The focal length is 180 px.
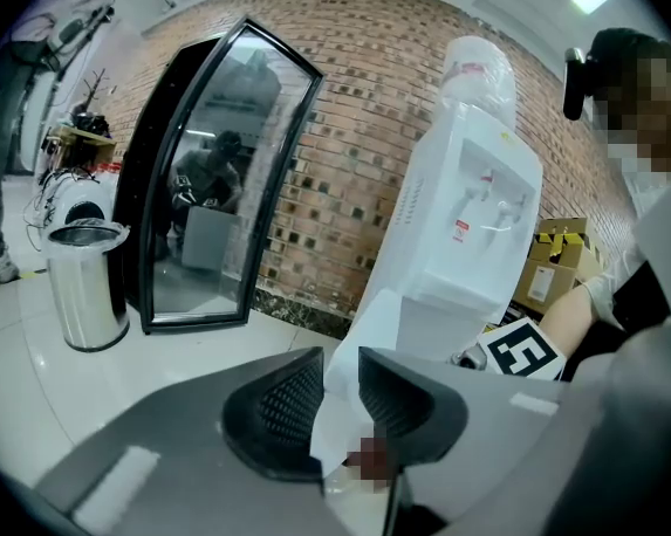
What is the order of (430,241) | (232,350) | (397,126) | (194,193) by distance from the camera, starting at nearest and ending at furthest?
(430,241)
(194,193)
(232,350)
(397,126)

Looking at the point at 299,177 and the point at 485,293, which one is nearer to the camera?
the point at 485,293

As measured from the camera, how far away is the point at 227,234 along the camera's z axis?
22.36 inches

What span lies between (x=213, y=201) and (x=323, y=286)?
52.7cm

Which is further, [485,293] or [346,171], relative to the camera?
[346,171]

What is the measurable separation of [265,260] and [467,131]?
2.657 feet

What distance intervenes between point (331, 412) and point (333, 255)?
556 mm

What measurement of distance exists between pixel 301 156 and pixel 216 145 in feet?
1.186

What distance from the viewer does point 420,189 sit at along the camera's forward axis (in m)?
0.364

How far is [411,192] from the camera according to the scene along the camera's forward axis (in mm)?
423

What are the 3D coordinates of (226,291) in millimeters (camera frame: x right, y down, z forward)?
(-424, 96, 626)

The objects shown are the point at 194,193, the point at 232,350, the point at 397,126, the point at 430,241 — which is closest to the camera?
the point at 430,241

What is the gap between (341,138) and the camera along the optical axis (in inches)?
25.08

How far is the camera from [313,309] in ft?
2.537

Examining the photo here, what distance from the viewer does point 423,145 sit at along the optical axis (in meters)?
0.411

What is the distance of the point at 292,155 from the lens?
0.521 m

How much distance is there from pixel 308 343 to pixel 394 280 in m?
0.496

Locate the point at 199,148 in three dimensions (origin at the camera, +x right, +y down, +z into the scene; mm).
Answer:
(-378, -328, 357)

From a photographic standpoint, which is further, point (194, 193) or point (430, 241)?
point (194, 193)

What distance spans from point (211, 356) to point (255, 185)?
57.6cm

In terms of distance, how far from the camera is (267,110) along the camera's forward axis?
0.440 meters

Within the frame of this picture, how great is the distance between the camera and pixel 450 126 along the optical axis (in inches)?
10.22

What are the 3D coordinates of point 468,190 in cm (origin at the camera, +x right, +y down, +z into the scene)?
(28.5, -16.4, 30.2)
